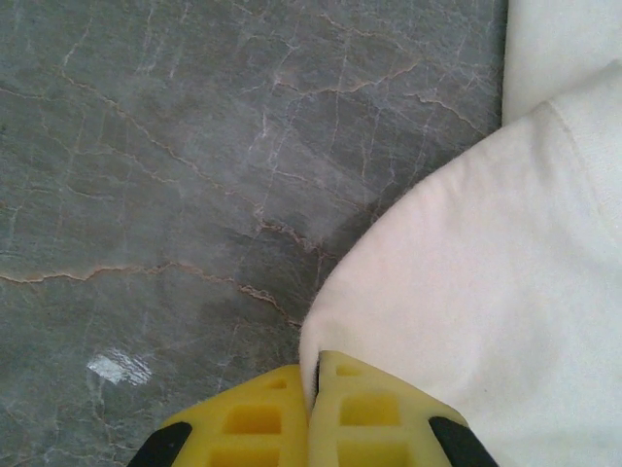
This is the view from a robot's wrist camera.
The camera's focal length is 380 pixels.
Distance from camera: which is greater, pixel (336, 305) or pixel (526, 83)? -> I think pixel (526, 83).
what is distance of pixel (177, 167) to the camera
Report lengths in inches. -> That's 5.8in.
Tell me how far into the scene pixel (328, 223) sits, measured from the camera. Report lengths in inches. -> 6.0in from the camera.
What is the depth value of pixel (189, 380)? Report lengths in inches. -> About 5.8in from the camera.
